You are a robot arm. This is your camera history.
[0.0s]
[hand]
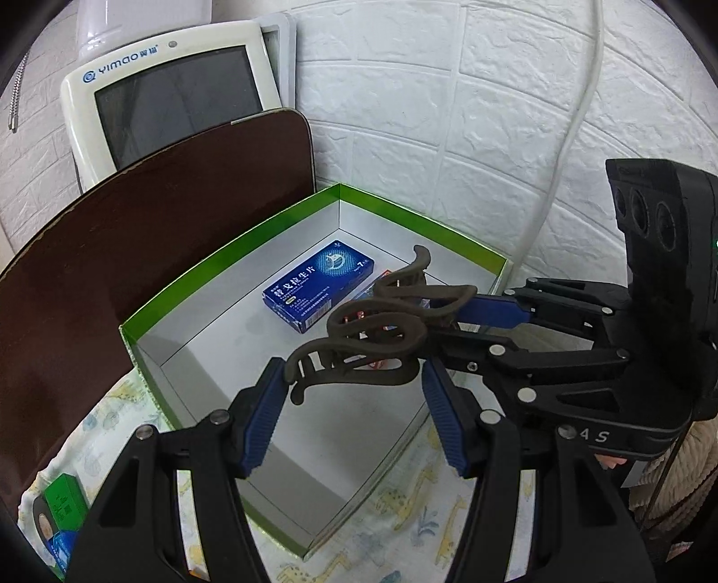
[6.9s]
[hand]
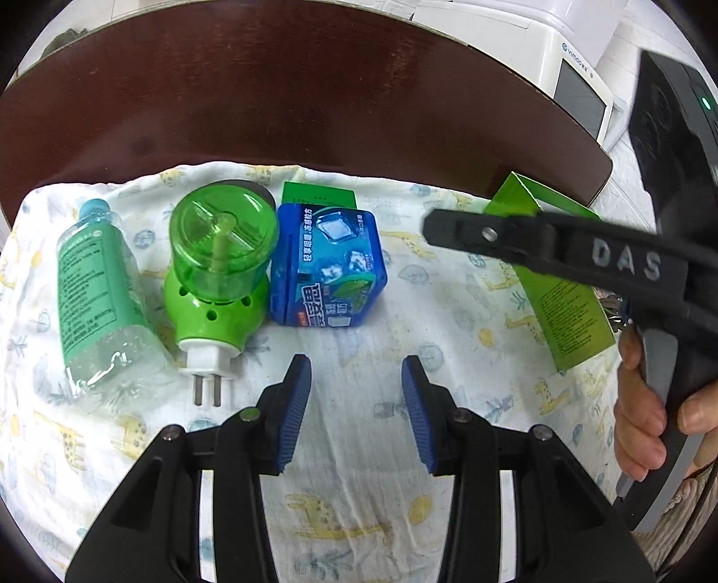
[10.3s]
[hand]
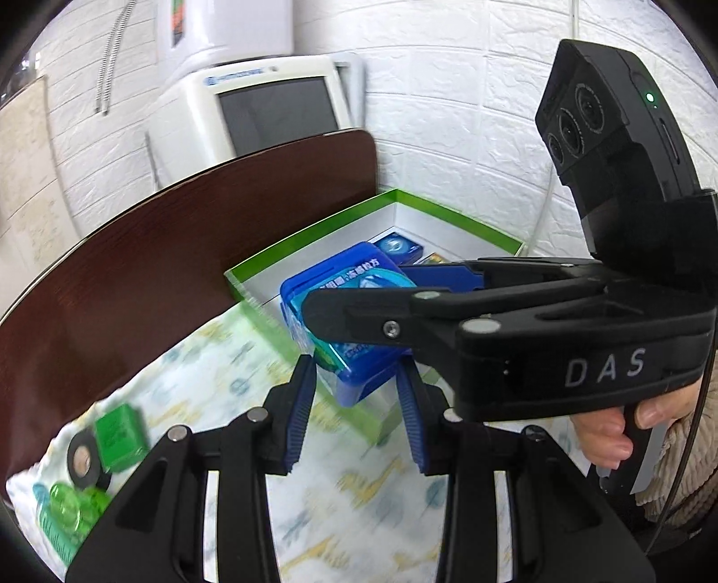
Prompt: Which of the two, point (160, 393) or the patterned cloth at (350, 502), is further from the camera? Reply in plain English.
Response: Comparing the patterned cloth at (350, 502) and point (160, 393), the more distant object is point (160, 393).

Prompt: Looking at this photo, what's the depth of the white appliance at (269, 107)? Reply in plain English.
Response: Looking through the camera, the white appliance at (269, 107) is about 25.4 centimetres away.

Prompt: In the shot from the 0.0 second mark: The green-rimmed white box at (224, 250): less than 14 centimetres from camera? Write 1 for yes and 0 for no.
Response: 0

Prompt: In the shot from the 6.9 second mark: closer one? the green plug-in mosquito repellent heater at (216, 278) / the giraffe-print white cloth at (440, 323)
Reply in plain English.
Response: Out of the green plug-in mosquito repellent heater at (216, 278) and the giraffe-print white cloth at (440, 323), closest to the camera is the green plug-in mosquito repellent heater.

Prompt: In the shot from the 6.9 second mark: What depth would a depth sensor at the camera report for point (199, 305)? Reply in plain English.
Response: The depth of point (199, 305) is 11.2 centimetres.

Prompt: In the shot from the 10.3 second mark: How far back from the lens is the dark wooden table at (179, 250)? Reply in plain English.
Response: From where the picture was taken, the dark wooden table at (179, 250) is about 21.1 centimetres away.

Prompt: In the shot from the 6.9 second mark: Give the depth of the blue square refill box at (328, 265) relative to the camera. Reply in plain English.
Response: Along the camera's viewing axis, the blue square refill box at (328, 265) is 12.5 centimetres out.

